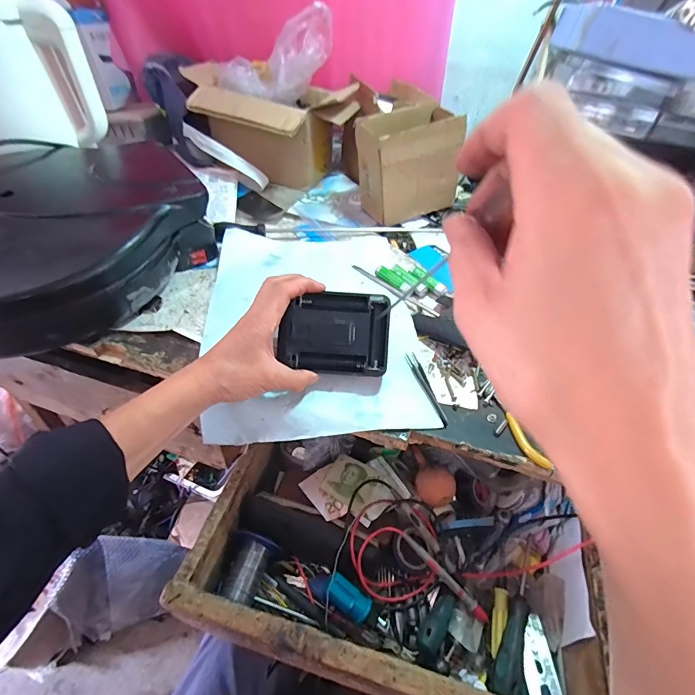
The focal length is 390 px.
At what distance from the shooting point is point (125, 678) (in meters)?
0.84

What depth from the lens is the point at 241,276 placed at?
545 millimetres

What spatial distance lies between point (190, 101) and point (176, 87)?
8.7 centimetres

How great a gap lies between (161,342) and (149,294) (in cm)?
6.4

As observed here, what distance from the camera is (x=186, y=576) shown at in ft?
1.20

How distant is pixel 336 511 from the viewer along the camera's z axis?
17.82 inches

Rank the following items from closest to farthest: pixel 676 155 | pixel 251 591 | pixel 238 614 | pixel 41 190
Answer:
pixel 238 614 → pixel 251 591 → pixel 41 190 → pixel 676 155

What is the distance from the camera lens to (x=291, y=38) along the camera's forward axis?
2.055 feet

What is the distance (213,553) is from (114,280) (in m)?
0.31

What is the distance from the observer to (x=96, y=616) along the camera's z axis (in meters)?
0.87

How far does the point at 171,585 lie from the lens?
0.36 m

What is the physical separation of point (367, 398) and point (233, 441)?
150 mm

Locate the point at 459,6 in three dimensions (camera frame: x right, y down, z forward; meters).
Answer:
(0.197, -0.597, 0.683)

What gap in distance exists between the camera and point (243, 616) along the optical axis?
340mm

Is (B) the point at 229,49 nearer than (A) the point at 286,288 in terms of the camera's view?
No

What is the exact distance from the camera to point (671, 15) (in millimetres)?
389

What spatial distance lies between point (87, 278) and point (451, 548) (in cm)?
51.4

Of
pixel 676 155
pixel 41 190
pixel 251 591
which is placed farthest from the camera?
pixel 676 155

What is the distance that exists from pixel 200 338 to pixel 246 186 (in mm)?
403

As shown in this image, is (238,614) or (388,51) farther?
(388,51)

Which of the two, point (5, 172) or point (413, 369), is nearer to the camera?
point (413, 369)

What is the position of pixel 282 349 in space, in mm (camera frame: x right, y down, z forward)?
(-68, 2, 404)

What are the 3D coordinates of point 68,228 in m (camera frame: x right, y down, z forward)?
(-0.308, -0.131, 0.430)
